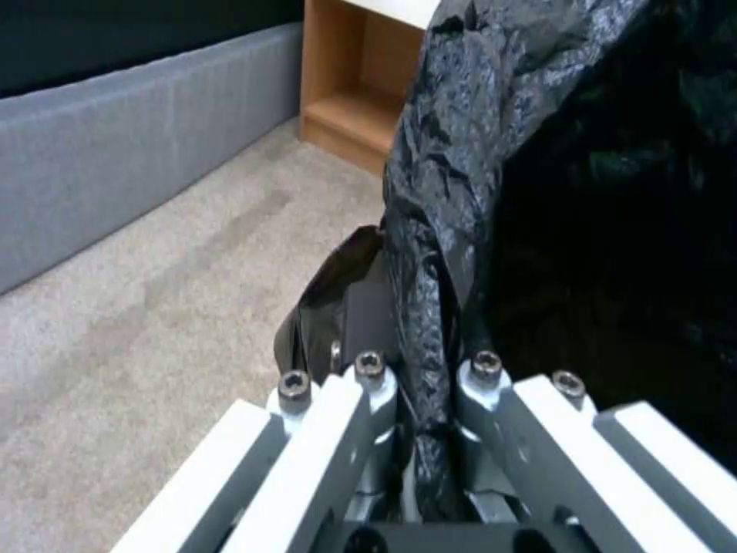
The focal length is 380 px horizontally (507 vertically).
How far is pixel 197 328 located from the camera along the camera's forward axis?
0.555m

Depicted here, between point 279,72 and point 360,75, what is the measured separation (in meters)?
0.297

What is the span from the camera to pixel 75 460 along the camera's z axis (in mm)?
412

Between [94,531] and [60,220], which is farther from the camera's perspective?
[60,220]

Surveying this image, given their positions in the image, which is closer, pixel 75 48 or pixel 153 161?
pixel 75 48

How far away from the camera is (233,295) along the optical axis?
24.03 inches

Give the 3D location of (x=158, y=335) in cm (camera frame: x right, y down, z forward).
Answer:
(-29.8, 6.2, 53.4)

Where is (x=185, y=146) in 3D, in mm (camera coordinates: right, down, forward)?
(-362, -193, 746)

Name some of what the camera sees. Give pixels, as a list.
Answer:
- crinkled black bag [476,154]

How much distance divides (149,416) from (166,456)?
0.172 ft

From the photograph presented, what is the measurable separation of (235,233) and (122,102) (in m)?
0.235

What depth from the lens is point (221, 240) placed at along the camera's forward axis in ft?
2.273

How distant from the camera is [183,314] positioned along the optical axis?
0.567 meters

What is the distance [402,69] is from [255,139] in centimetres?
46.7

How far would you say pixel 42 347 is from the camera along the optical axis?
19.28 inches

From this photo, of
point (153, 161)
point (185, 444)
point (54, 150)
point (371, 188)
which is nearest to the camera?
point (185, 444)

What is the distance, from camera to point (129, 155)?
643 millimetres

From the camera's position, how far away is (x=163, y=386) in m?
0.487
